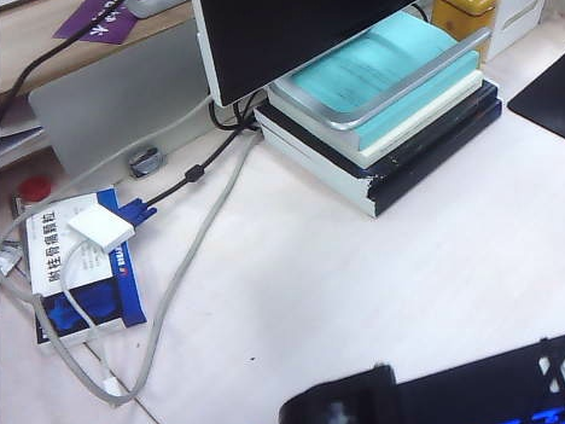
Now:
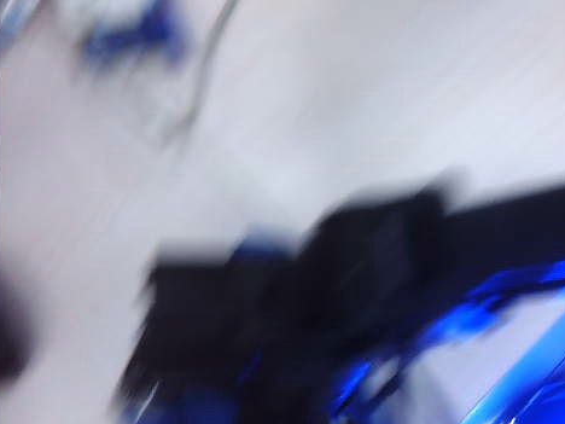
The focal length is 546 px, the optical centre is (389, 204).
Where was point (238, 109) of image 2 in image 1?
[187, 367]
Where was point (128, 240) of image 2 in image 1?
out of view
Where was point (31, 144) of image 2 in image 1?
out of view
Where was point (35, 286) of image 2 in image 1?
out of view
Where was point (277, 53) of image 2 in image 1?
[224, 310]
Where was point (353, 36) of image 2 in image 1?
[293, 287]
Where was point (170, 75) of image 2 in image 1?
[123, 341]
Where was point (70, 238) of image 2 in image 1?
out of view
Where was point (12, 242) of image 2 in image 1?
out of view
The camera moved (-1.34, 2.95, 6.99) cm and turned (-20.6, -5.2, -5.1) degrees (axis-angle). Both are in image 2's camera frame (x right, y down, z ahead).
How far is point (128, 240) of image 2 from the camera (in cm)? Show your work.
In image 1: out of view, so can't triangulate
Estimated depth: about 46.1 cm
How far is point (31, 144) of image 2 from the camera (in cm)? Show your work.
In image 1: out of view, so can't triangulate
Estimated depth: about 49.0 cm
